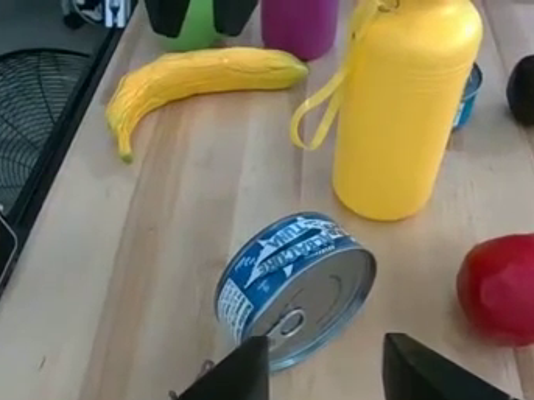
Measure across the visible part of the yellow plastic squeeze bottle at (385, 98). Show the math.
Real size ≈ 7.5 cm
Endpoints: (331, 80), (452, 120)
Size in pixels = √((452 - 331)² + (120 - 80)²) = 127 px
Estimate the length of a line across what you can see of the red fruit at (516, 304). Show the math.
Real size ≈ 5.9 cm
Endpoints: (516, 235), (516, 344)
Size in pixels = 344 - 235 = 109 px
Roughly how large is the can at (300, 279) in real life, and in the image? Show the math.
Real size ≈ 7.3 cm
Endpoints: (239, 341), (346, 234)
Size in pixels = √((346 - 239)² + (341 - 234)²) = 151 px
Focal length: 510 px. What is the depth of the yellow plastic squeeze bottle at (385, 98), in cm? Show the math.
Distance = focal length · real size / size in pixels = 510 · 7.5 / 127 = 30.1 cm
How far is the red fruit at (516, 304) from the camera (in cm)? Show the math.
Distance = focal length · real size / size in pixels = 510 · 5.9 / 109 = 27.6 cm
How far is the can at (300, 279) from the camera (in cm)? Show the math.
Distance = focal length · real size / size in pixels = 510 · 7.3 / 151 = 24.7 cm
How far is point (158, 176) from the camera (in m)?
0.384
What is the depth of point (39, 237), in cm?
34.9
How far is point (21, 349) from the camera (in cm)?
29.8
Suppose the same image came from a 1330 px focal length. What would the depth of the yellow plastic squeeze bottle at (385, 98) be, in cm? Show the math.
Distance = focal length · real size / size in pixels = 1330 · 7.5 / 127 = 78.5 cm
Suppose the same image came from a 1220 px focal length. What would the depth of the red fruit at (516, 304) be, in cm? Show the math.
Distance = focal length · real size / size in pixels = 1220 · 5.9 / 109 = 66.0 cm
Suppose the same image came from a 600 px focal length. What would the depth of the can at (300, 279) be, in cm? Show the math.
Distance = focal length · real size / size in pixels = 600 · 7.3 / 151 = 29.0 cm
